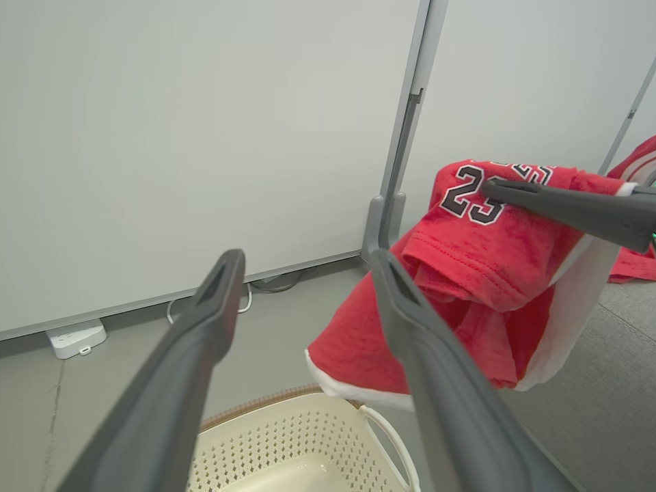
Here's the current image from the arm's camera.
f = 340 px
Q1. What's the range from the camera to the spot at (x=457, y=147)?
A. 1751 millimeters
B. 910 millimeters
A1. B

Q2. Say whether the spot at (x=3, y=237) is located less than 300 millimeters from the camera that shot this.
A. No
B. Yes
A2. A

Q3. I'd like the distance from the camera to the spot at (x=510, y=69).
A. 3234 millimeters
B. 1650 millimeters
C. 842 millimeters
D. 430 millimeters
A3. C

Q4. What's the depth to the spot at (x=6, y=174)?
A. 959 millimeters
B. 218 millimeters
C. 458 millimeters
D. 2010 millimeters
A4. C

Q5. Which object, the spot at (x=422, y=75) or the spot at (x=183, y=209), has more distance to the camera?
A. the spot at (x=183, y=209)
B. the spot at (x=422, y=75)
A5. B

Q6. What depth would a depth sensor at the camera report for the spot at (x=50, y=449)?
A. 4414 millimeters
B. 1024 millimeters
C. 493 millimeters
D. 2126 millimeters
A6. C

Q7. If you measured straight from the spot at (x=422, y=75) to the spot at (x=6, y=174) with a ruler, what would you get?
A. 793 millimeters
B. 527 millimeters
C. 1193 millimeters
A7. A

